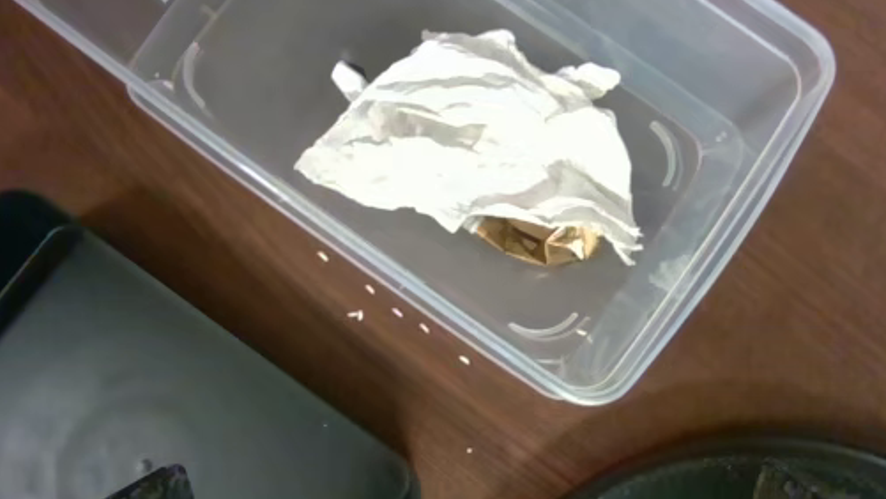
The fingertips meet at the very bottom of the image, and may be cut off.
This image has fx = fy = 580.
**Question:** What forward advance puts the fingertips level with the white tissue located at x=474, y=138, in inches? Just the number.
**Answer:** 8.9

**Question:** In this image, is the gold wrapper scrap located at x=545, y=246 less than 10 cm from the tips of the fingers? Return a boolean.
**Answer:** False

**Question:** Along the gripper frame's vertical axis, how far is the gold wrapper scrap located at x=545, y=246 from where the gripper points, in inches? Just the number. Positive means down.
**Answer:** 1.5

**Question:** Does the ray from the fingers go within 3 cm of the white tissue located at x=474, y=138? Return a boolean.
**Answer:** True

